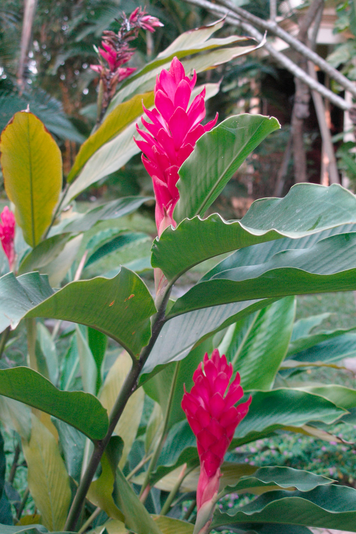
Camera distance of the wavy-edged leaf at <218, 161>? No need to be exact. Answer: The depth of the wavy-edged leaf at <218, 161> is 18 inches.
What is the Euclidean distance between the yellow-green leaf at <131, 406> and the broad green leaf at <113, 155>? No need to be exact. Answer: The distance separating the yellow-green leaf at <131, 406> and the broad green leaf at <113, 155> is roughly 14 inches.
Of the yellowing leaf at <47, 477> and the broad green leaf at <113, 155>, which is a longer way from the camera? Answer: Between the broad green leaf at <113, 155> and the yellowing leaf at <47, 477>, the one that lies farther from the camera is the broad green leaf.
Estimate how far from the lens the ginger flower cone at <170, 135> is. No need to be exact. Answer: The ginger flower cone at <170, 135> appears at a camera distance of 19 inches.
